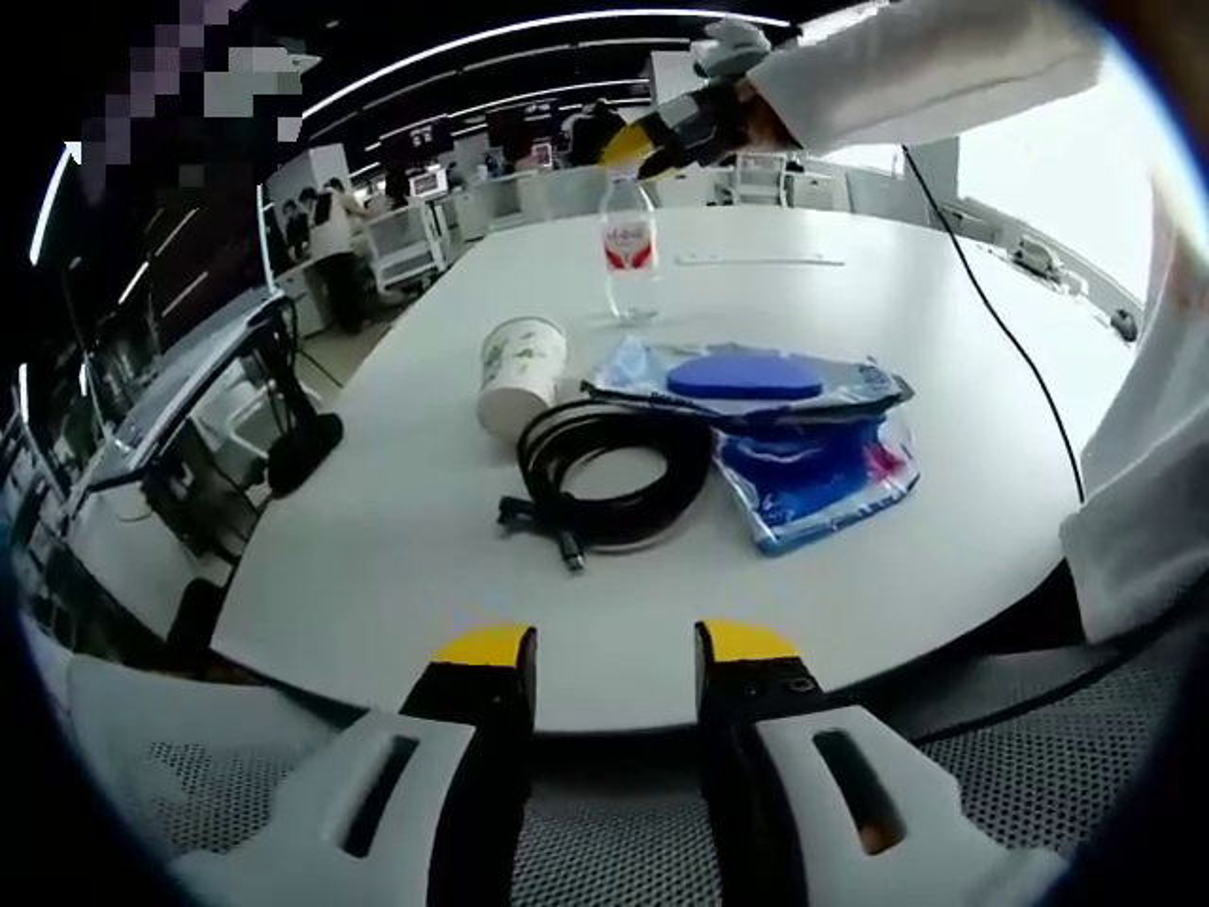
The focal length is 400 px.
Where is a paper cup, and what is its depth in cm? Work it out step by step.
Location: (526, 348)
Endpoints: (482, 376), (557, 382)
Apparent size = √((557 - 482)² + (382 - 376)²) = 75 px
Physical size ≈ 5.2 cm
Depth = focal length × physical size / apparent size = 400 × 5.2 / 75 = 27.7 cm
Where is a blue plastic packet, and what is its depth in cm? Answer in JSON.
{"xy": [803, 482], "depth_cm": 21.7}
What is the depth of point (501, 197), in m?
2.152
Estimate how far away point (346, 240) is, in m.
2.269
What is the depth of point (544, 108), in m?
2.373
